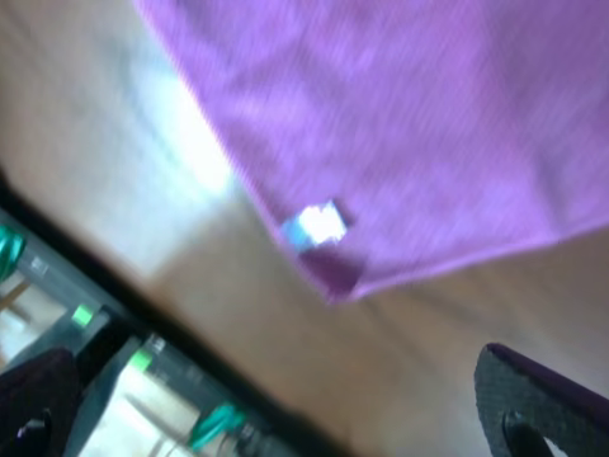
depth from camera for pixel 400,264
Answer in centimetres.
24.8 centimetres

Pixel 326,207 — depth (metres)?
0.241 metres

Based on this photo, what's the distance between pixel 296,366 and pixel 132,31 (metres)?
0.257 metres

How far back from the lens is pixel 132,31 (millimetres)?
214 millimetres

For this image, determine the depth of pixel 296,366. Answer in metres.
0.325 metres

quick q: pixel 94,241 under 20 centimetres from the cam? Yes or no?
no

